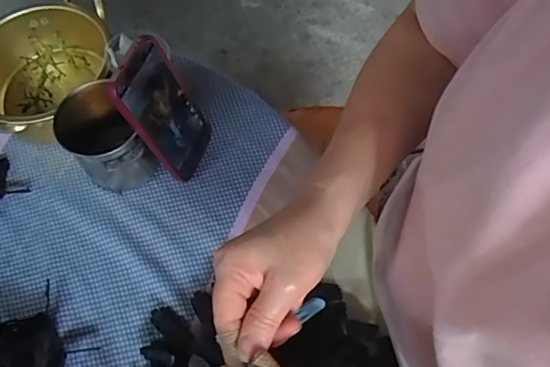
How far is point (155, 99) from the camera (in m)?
0.498
